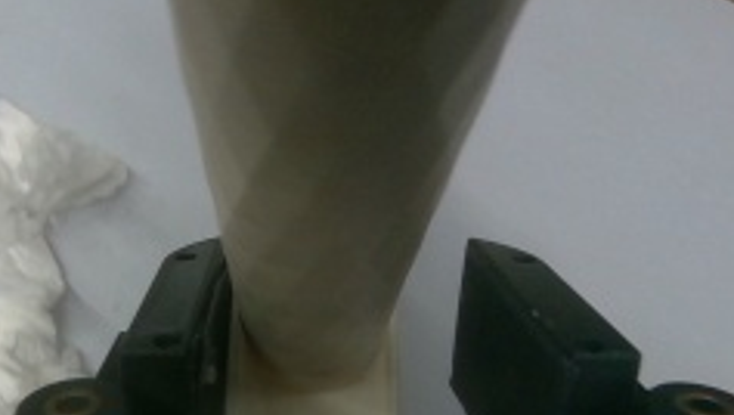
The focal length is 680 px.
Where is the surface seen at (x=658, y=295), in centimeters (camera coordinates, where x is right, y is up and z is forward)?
(9.0, -2.8, 22.1)

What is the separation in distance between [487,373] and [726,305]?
0.164 m

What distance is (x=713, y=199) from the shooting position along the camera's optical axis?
0.245 m

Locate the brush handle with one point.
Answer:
(329, 122)

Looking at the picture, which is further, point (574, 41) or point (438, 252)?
point (574, 41)

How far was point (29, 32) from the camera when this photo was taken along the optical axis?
227 millimetres

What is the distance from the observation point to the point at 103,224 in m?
0.197

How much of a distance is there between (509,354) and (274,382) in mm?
31

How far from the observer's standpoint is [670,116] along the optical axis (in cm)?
26.1

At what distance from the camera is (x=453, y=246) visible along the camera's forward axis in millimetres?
216

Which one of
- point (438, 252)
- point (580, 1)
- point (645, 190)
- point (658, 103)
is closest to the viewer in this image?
point (438, 252)

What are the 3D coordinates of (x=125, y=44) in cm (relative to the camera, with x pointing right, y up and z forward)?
(-8.5, 5.7, 23.2)

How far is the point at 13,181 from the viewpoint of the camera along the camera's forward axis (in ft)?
0.648

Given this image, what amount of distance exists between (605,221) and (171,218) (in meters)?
0.140

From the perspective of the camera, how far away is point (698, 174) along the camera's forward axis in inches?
9.82

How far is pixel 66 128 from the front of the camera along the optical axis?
21.1 cm

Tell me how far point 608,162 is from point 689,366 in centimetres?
7.3

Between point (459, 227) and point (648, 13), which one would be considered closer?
point (459, 227)
